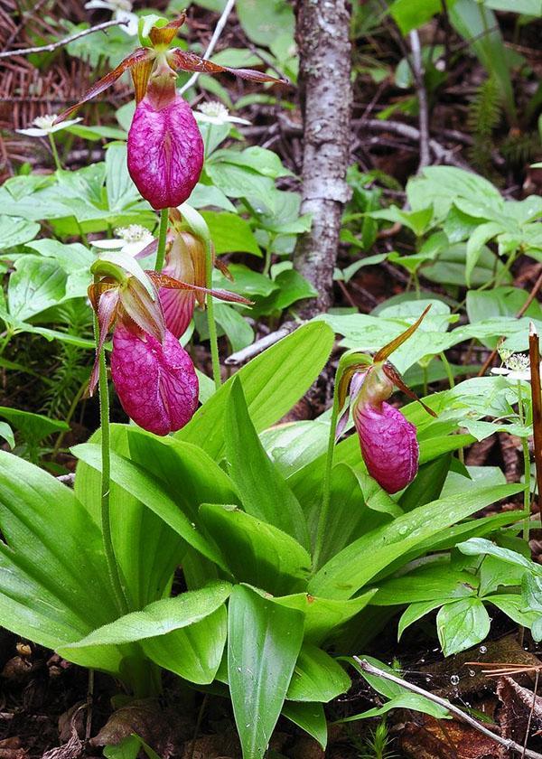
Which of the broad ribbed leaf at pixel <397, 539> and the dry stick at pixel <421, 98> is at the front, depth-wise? The broad ribbed leaf is in front.
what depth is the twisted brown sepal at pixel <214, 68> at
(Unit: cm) Close to 69.7 centimeters.
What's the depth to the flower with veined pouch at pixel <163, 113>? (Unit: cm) Somewhere near 69.6 centimeters.
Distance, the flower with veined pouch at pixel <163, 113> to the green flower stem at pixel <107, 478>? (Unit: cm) roughly 21.3 centimeters
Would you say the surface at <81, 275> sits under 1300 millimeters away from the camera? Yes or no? Yes.
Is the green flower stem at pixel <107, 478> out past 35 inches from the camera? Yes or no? No.
